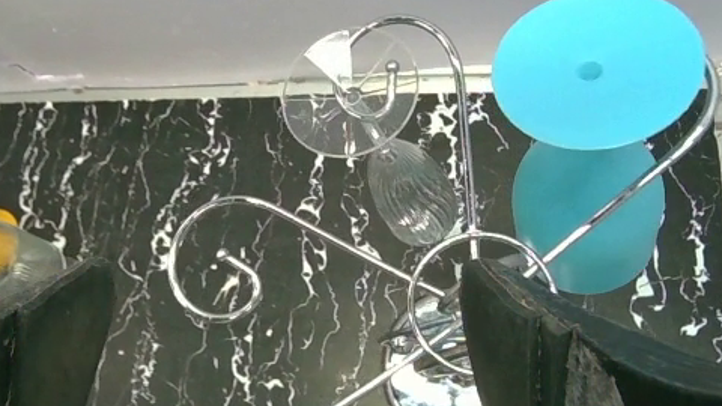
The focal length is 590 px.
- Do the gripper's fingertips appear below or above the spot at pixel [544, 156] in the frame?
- Below
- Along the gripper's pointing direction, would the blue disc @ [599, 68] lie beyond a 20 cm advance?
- No
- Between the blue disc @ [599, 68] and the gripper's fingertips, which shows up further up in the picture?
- The blue disc @ [599, 68]
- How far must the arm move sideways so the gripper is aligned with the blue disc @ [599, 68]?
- Right 11.8 cm
